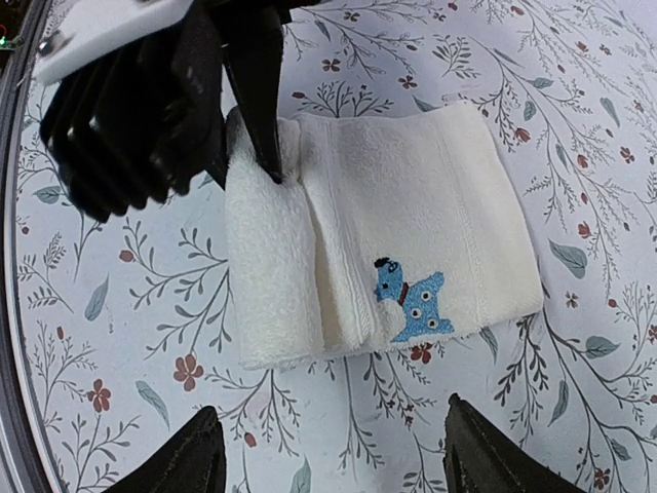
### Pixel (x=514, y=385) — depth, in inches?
6.4

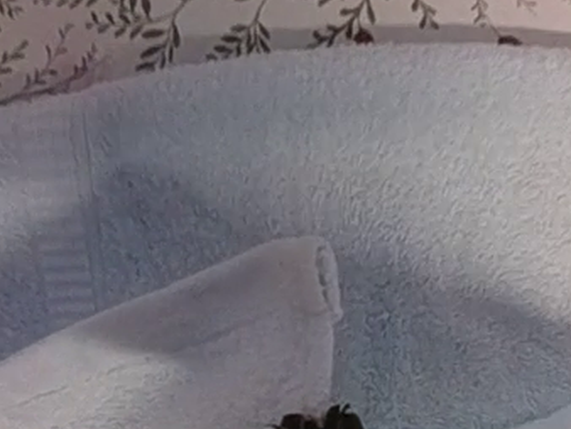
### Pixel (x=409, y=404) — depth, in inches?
7.7

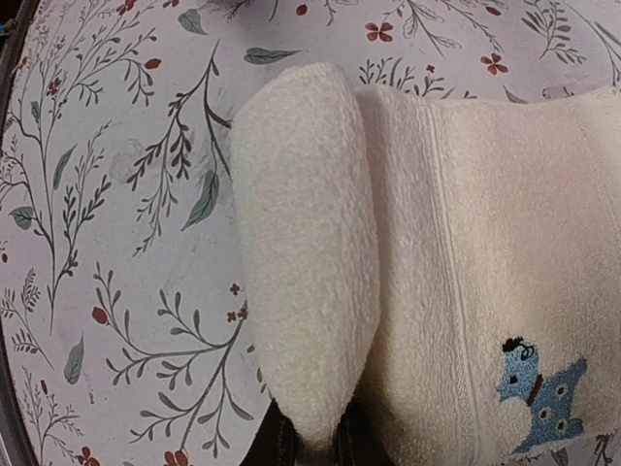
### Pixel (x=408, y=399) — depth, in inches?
3.3

